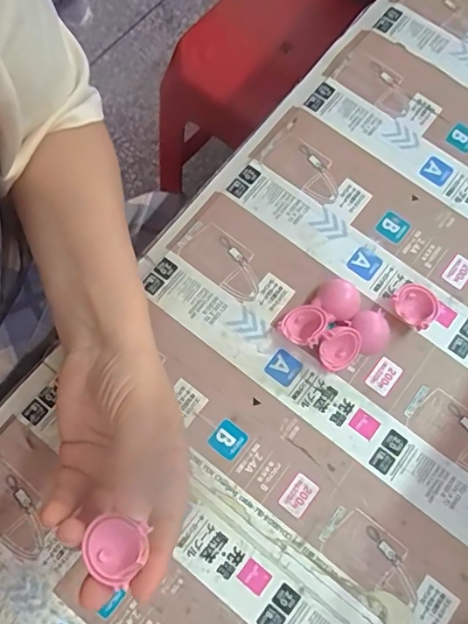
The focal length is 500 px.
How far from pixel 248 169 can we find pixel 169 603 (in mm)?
295

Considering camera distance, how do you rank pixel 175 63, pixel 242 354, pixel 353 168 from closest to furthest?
pixel 242 354, pixel 353 168, pixel 175 63

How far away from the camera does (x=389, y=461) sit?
1.030 feet

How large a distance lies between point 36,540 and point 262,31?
0.775 metres

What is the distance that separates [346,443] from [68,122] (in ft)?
0.917

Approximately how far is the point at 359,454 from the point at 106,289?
0.615 feet

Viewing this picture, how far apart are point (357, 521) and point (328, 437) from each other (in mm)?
53

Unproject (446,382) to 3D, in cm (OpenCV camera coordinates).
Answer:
(14.1, 4.7, 33.1)

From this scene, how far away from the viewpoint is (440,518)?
30.4 centimetres

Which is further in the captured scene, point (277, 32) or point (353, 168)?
point (277, 32)

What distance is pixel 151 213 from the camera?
1.535 ft

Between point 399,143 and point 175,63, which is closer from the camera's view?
point 399,143

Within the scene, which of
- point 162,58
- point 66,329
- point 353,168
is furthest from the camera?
point 162,58

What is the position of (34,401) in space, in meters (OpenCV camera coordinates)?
(-0.129, 0.058, 0.315)

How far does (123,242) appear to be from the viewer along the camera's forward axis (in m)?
0.316

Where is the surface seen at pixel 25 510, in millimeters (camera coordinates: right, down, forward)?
(-127, 122, 294)

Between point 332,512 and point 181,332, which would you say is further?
point 181,332

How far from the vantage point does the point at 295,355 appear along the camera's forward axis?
1.092ft

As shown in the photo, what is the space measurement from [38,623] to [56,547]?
4.2 cm

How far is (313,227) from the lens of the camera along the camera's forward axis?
36.4 centimetres

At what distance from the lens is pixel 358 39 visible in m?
0.419

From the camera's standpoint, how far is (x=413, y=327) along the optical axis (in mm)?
338

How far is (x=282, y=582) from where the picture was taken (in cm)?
28.8
